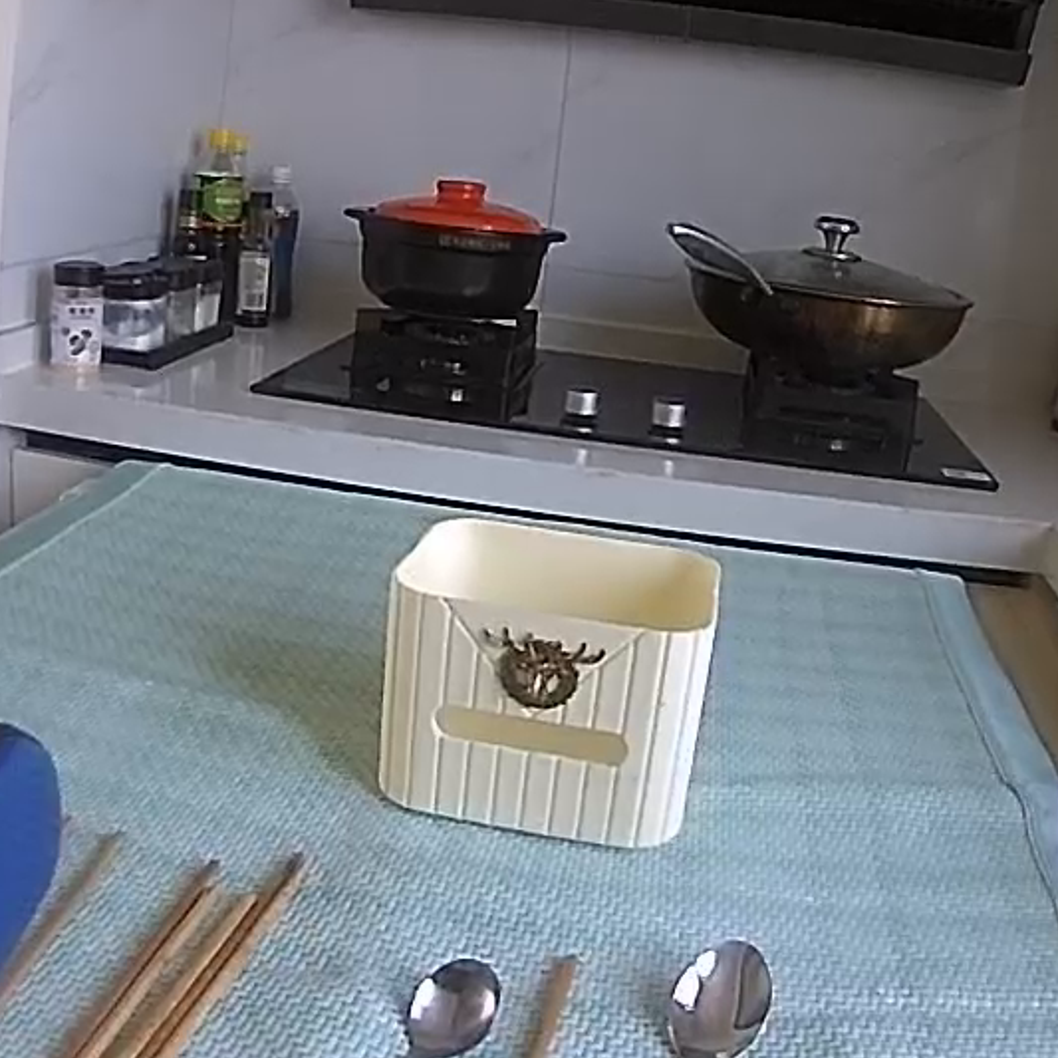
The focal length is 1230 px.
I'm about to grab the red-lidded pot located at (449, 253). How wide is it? approx. 20.5 cm
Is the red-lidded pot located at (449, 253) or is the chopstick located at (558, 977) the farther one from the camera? the red-lidded pot
